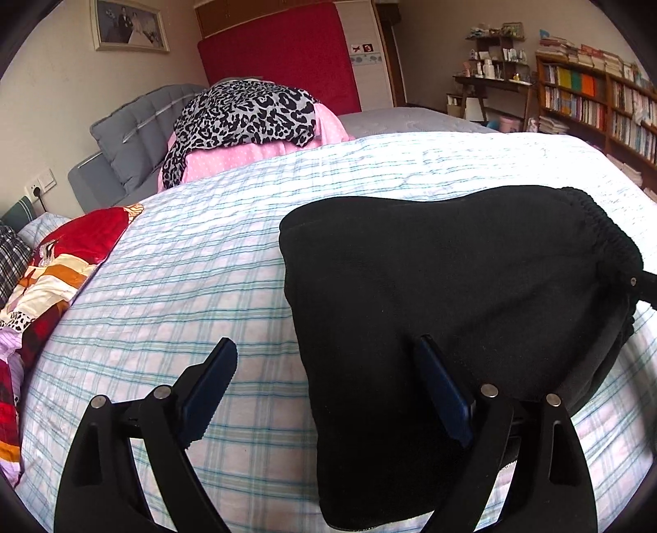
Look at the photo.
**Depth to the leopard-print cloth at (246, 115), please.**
702 mm

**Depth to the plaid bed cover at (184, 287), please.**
257 mm

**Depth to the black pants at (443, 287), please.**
141 mm

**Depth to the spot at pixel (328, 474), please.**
96 mm

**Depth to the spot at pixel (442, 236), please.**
165 mm

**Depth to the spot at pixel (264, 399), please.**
150 mm

